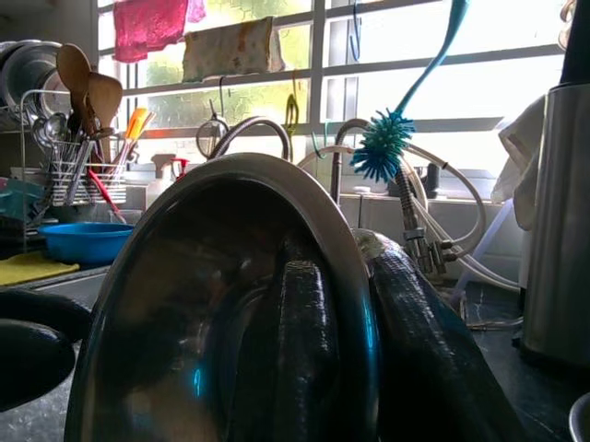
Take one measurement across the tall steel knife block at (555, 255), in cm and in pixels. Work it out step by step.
True span ~ 23.6 cm
Edges: (555, 87), (555, 359)
Apparent span = 359 - 87 = 272 px
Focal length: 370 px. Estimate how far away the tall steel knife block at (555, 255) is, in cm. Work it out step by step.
Distance = focal length * true span / apparent span = 370 * 23.6 / 272 = 32.1 cm
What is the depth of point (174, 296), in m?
0.158
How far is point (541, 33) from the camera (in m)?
0.544
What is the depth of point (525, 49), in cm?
55.4
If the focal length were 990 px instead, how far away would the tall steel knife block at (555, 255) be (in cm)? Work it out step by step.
Distance = focal length * true span / apparent span = 990 * 23.6 / 272 = 85.9 cm
